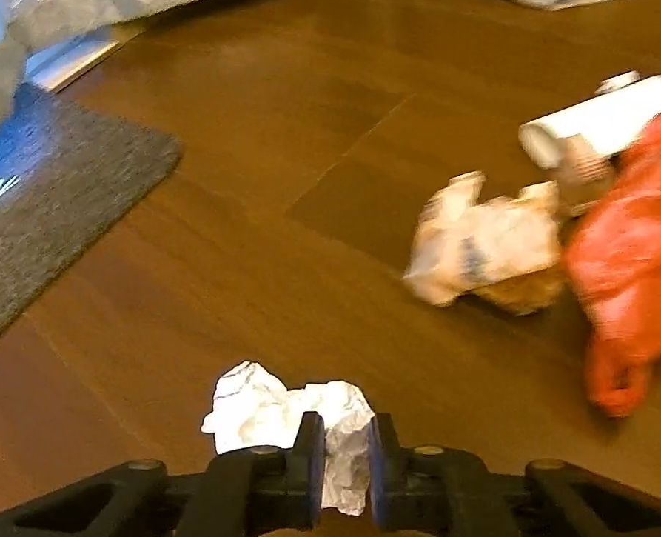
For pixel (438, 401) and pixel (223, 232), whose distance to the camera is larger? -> Pixel (223, 232).
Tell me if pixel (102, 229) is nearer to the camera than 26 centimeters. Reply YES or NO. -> NO.
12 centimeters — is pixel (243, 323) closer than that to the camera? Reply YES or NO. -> NO.
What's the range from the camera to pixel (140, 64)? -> 52.5 centimeters.
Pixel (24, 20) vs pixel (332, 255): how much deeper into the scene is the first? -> 20.8 centimeters.
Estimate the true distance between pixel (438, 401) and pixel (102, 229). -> 25.0 centimeters.
